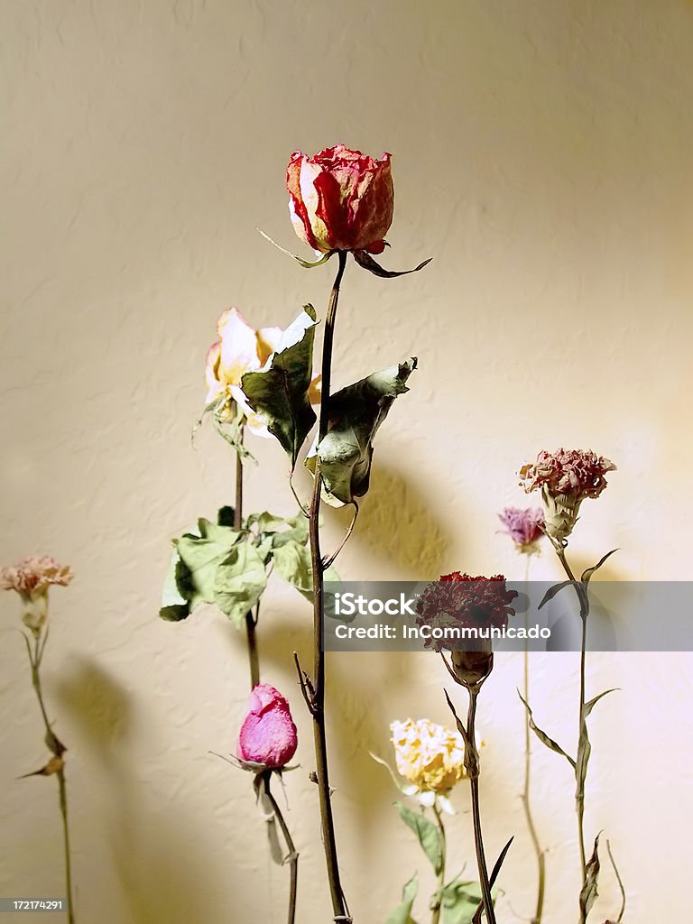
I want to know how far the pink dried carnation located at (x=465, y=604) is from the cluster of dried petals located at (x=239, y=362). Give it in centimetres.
16.6 centimetres
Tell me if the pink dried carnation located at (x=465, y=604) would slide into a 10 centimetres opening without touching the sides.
Yes
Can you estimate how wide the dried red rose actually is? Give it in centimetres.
4.7 centimetres
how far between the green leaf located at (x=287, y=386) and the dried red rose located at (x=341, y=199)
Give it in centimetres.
7.8 centimetres
